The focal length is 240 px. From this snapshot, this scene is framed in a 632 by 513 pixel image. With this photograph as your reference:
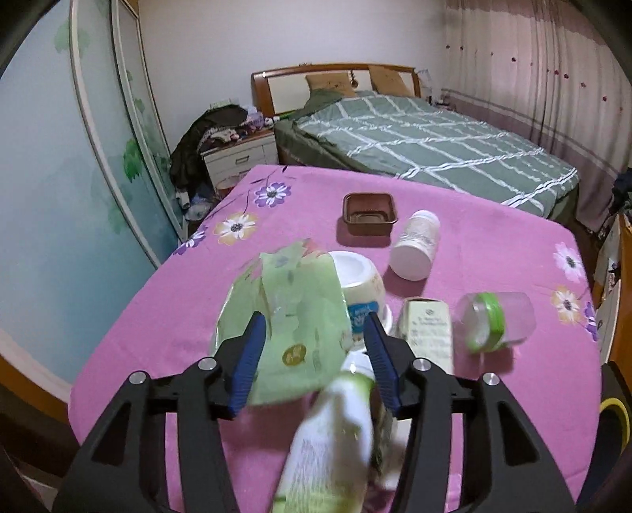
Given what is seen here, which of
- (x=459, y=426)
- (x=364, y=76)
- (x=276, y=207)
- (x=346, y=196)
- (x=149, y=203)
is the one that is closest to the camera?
(x=459, y=426)

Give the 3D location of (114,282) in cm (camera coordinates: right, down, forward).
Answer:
(-58.3, 7.1, 53.1)

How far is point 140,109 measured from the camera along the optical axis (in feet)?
3.490

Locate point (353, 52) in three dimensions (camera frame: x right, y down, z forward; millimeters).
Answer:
(401, -2095, 1781)

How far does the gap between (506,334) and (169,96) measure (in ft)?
7.867

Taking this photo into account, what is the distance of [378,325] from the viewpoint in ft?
0.350

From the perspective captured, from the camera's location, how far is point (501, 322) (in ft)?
0.481

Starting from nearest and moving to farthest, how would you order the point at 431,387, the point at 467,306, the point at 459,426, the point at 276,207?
1. the point at 431,387
2. the point at 459,426
3. the point at 467,306
4. the point at 276,207

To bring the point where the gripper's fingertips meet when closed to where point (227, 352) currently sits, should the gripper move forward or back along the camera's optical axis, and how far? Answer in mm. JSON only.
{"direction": "back", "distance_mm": 45}

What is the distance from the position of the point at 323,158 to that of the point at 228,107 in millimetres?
1049

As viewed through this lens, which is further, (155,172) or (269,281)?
(155,172)

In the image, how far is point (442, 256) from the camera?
260mm

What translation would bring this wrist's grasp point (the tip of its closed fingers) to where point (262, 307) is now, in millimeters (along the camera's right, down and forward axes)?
(-38, -1, 39)

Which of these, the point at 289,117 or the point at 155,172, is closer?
the point at 155,172

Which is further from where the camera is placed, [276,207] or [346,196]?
[276,207]

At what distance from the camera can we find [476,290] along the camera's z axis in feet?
0.726

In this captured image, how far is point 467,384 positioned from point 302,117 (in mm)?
1917

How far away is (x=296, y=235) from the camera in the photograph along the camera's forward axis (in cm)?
31.9

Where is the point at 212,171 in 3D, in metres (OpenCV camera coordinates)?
(-0.773, -0.662, 1.665)

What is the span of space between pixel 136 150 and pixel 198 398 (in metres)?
1.515

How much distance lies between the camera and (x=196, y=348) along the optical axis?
21.1cm

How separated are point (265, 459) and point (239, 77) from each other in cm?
236.4

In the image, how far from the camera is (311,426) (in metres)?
0.120

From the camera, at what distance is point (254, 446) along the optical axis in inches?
5.62

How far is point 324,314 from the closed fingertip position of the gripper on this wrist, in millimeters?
16

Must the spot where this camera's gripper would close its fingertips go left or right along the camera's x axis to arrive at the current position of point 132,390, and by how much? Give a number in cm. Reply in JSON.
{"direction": "left", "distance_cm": 6.0}

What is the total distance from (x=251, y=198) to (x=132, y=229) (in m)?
0.661
